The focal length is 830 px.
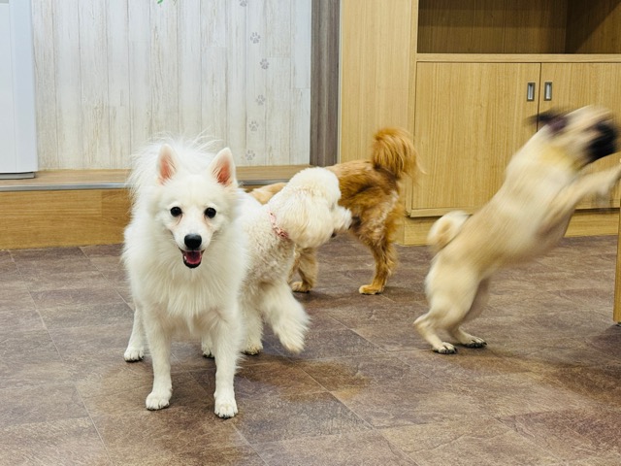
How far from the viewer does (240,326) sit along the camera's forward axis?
8.04ft

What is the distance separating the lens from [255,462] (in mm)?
2027

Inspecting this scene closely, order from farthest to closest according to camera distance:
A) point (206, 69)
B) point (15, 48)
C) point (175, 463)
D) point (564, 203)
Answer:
point (206, 69) > point (15, 48) > point (564, 203) > point (175, 463)

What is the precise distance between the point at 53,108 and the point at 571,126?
366 cm

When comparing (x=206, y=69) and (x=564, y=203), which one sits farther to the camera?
(x=206, y=69)

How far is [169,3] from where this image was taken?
17.5 ft

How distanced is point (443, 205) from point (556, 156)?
225cm

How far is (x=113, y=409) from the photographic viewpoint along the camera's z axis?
2363mm

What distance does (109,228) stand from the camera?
478 cm

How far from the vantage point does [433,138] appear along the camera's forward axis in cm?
472

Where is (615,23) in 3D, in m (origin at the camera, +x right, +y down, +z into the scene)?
(1.95, -1.34, 5.33)

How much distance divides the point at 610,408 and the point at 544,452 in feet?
1.36

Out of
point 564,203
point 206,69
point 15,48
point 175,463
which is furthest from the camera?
point 206,69

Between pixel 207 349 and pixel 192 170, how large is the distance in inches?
29.2

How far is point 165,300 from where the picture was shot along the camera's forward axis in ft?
7.62

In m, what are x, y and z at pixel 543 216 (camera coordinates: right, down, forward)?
(0.72, -0.05, 2.56)

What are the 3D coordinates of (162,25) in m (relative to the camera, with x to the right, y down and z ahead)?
(-0.95, -1.33, 5.36)

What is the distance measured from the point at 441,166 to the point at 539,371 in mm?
2206

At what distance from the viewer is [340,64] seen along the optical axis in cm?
539

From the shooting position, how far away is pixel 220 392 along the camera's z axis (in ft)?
7.69

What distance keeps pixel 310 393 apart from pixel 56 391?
76 cm

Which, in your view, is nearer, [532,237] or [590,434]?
[590,434]

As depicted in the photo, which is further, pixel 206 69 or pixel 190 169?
pixel 206 69
